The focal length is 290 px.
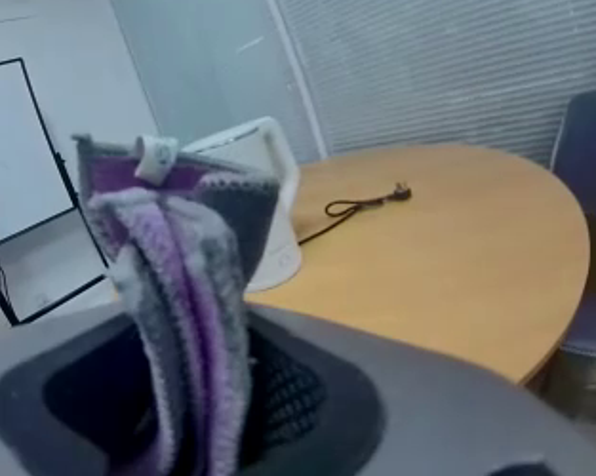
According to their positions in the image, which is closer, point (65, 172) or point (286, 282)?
point (286, 282)

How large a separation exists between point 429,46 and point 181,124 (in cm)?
129.5

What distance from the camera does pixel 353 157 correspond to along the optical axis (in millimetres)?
1046

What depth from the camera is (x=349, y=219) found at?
0.642 m

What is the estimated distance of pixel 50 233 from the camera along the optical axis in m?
1.260

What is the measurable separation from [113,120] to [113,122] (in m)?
0.013

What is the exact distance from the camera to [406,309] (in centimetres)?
39.6

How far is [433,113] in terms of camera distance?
899 mm

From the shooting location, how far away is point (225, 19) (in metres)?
0.981

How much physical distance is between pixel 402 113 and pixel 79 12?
200.8cm

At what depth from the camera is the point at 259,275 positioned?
47.6cm

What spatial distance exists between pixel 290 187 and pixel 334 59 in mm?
666

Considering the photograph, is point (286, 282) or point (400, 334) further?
point (286, 282)

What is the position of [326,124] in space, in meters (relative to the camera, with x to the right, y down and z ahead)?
(0.127, -0.428, 1.094)

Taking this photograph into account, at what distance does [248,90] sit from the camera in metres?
1.147

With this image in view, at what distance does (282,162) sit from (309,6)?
0.732 metres

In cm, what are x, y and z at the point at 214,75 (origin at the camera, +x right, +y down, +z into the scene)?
(-36.4, -76.6, 117.5)

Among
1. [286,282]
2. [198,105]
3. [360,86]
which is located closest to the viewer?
[286,282]

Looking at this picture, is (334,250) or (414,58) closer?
(334,250)

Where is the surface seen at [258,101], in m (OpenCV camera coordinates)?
(-0.150, -0.587, 1.162)

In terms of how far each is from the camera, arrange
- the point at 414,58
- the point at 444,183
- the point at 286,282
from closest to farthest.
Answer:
1. the point at 286,282
2. the point at 444,183
3. the point at 414,58

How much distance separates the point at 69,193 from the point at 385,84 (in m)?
1.538

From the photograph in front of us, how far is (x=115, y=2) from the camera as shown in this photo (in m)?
1.133
